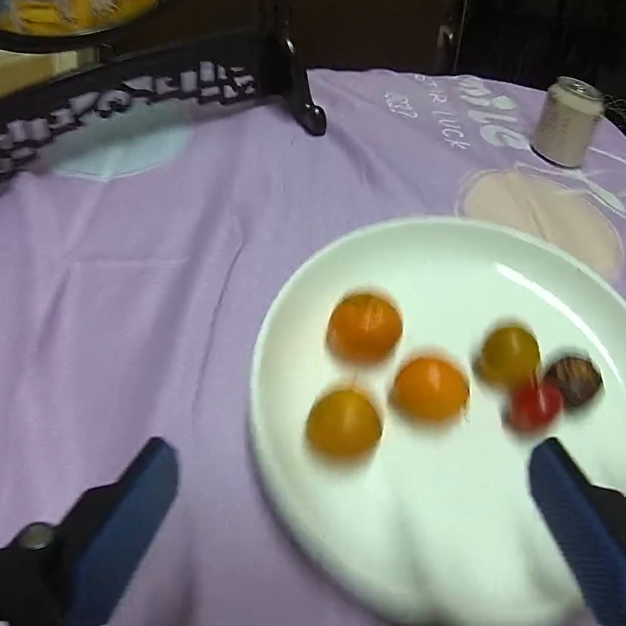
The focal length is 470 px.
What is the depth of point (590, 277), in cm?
29.7
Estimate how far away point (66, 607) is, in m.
0.057
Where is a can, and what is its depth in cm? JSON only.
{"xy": [571, 113], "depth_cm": 41.1}
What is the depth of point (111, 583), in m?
0.073
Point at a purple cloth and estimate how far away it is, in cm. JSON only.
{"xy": [105, 304], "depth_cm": 27.9}
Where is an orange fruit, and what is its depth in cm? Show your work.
Location: (365, 325)
Edges: (327, 327), (401, 327)
Size in pixels = 401 - 327 = 74 px
True size ≈ 4.0 cm
Distance = focal length × true size / size in pixels = 470 × 4.0 / 74 = 25.4 cm
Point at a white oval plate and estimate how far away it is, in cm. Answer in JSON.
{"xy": [433, 530], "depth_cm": 20.7}
